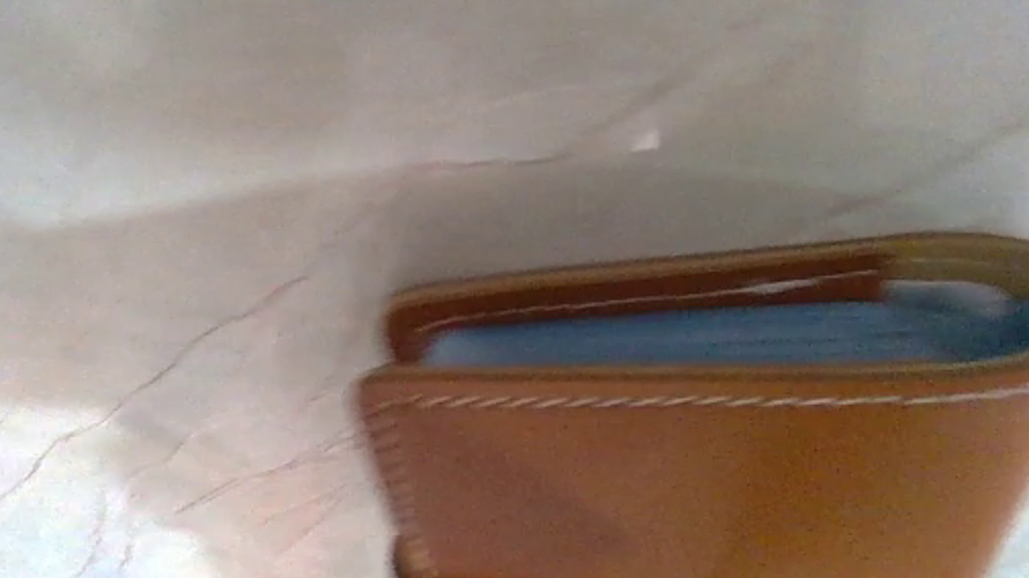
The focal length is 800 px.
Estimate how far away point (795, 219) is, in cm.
8.7
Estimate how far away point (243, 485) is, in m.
0.13
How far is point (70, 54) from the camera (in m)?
0.08
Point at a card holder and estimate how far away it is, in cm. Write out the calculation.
Pixel: (584, 511)
Edge pixels: (395, 556), (1019, 496)
Apparent span = √((1019 − 395)² + (556 − 496)²) = 627 px
Physical span ≈ 7.4 cm
Distance from the camera = focal length × physical span ÷ apparent span = 800 × 7.4 ÷ 627 = 9.4 cm
